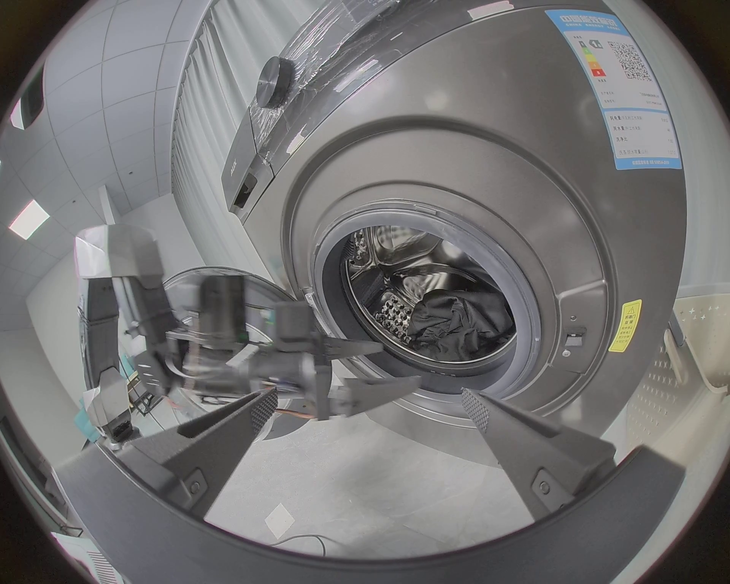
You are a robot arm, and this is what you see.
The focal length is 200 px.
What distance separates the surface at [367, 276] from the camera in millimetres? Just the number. 589
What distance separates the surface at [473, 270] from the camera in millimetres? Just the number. 430
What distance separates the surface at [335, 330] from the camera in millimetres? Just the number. 376
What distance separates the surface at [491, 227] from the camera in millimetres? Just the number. 131
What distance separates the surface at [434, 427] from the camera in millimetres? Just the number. 374
